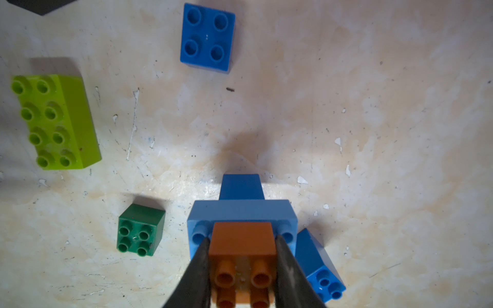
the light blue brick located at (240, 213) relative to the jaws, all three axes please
0.001 meters left, 0.011 meters up and 0.012 meters forward

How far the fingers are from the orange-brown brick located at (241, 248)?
approximately 0.017 meters

